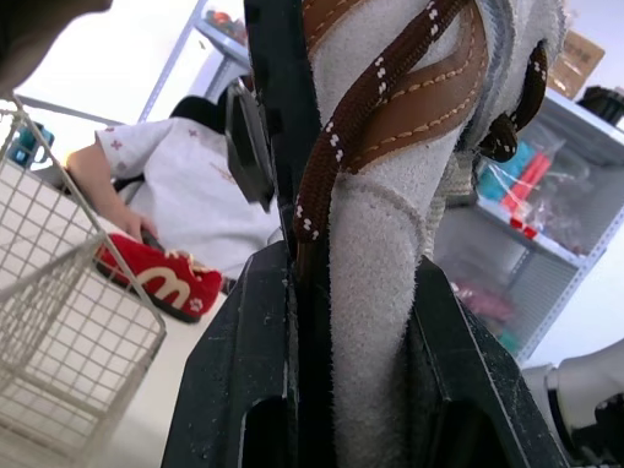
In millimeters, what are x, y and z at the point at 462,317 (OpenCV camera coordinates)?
(21, 11, 67)

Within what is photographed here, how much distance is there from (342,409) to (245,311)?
18 mm

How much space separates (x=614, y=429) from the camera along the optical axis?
30.3 centimetres

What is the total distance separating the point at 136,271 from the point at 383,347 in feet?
1.837

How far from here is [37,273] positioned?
0.734ft

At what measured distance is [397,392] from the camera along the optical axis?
6.5cm

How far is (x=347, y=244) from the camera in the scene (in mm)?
66

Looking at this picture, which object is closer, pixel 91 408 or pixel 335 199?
pixel 335 199

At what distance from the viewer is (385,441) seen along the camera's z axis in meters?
0.065

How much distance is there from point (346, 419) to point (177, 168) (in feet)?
3.714

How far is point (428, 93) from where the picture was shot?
0.071m

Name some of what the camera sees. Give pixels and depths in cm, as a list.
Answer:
- white shoe (373, 299): 6.5 cm

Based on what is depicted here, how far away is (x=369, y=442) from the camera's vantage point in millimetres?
65

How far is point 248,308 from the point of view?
2.59 inches

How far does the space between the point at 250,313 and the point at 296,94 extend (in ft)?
0.154

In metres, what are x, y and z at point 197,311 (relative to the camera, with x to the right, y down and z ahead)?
(-0.142, 0.097, 0.599)

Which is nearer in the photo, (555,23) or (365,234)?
(365,234)

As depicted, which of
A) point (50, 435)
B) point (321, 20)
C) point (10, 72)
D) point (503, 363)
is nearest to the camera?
point (503, 363)
